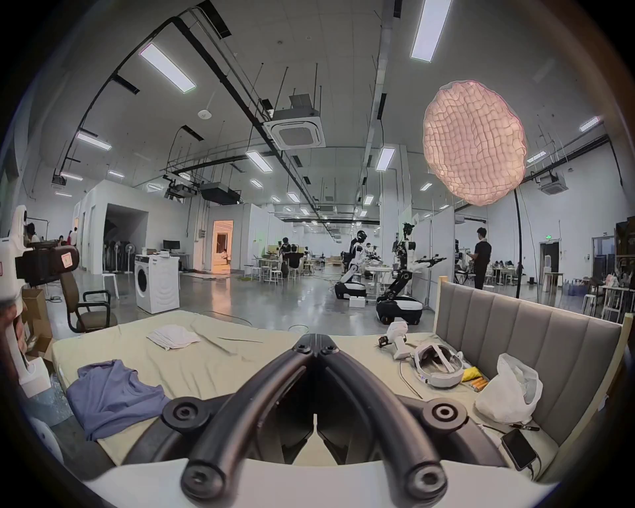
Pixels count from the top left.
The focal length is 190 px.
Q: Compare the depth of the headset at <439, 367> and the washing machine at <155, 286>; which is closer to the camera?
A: headset
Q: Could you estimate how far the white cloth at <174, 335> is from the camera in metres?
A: 0.75
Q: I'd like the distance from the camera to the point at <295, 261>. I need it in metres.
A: 6.84
